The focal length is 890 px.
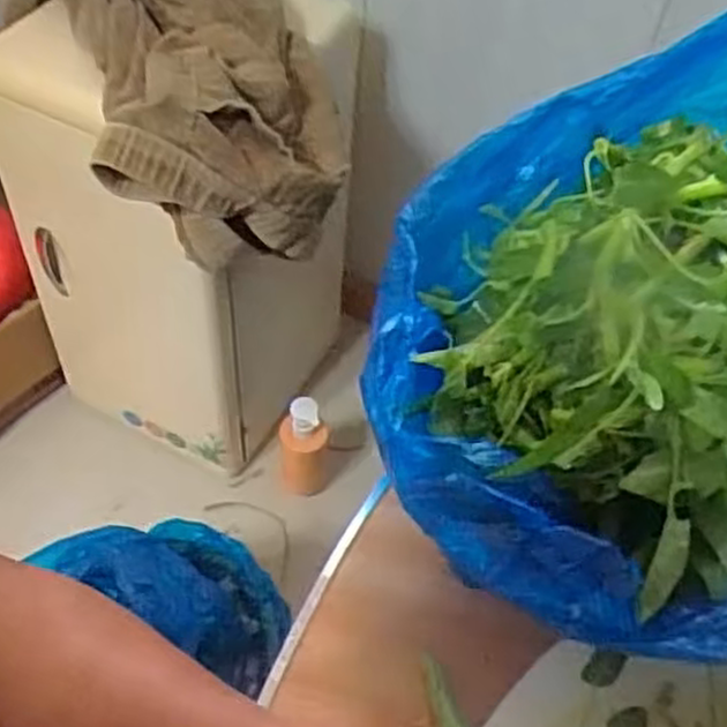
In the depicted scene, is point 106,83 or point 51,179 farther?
point 51,179

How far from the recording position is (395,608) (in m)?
0.435

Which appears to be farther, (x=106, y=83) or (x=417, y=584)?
(x=106, y=83)

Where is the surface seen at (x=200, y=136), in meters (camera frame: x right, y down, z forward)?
(-0.136, -0.190, 0.733)

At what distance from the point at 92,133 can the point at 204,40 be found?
140 mm

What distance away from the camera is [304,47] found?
850 mm

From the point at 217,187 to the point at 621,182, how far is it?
471 millimetres

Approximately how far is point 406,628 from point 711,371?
18.4 cm

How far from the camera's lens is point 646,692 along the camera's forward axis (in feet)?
1.268

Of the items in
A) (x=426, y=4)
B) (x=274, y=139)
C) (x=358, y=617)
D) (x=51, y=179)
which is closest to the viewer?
(x=358, y=617)

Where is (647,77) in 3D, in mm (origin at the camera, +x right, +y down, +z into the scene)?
(155, -156, 483)

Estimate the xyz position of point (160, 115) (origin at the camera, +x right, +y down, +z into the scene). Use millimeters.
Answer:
(-166, -203, 719)

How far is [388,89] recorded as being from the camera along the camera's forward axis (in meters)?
1.113

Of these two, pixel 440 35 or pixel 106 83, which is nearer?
pixel 106 83

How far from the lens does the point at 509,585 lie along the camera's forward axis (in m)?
0.370

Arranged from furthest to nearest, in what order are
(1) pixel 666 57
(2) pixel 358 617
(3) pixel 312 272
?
(3) pixel 312 272
(1) pixel 666 57
(2) pixel 358 617

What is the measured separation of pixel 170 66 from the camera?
787 millimetres

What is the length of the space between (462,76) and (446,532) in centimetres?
104.1

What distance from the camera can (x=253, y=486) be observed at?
127.5 centimetres

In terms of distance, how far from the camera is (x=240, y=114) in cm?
75.6

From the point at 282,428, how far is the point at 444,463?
805 millimetres

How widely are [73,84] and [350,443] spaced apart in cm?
66.5

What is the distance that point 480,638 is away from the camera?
0.418 m
